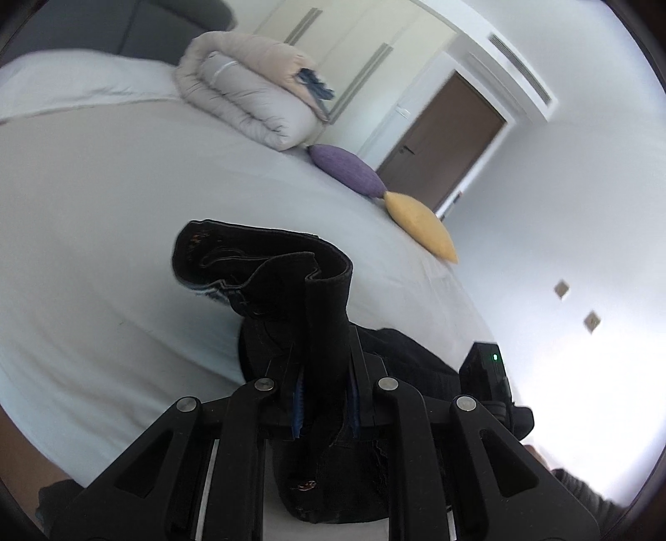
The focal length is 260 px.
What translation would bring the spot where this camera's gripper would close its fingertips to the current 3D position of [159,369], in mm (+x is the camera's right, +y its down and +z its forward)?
(-154, 58, 65)

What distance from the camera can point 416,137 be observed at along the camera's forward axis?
95.76 inches

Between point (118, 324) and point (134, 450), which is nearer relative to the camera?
point (134, 450)

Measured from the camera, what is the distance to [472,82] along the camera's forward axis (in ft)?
6.503

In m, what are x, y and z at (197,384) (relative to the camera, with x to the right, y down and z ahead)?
(-0.120, 0.109, 0.211)

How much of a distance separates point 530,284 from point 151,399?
1.916 m

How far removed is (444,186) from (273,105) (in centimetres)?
249.4

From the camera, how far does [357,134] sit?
2.149m

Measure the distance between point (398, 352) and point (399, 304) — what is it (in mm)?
194

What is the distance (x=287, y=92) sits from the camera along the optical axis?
0.855m

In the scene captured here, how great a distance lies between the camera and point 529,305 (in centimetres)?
127.1

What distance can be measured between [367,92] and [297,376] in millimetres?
2451

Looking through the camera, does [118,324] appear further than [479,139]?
No

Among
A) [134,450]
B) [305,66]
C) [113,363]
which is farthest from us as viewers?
[305,66]

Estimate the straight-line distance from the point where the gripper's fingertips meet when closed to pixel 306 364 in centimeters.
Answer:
4.0

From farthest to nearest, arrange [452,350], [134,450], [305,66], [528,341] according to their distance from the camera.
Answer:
[528,341] > [305,66] > [452,350] > [134,450]

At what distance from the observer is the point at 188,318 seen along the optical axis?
25.7 centimetres

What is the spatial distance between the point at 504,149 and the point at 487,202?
2.787 ft

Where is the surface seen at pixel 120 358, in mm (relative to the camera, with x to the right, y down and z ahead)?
(-187, 81, 174)

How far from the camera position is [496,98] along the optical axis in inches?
79.73

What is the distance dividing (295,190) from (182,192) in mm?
370

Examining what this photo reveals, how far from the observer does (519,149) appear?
196.1 centimetres

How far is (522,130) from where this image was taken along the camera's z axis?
200.1cm

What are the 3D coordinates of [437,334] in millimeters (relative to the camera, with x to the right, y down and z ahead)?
(259, 147, 546)

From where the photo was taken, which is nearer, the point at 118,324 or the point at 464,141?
the point at 118,324

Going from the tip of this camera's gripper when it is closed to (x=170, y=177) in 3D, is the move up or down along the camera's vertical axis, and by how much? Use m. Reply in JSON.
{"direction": "up", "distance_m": 0.210}

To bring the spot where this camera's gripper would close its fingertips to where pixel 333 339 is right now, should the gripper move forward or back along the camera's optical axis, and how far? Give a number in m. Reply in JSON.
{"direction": "back", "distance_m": 0.047}
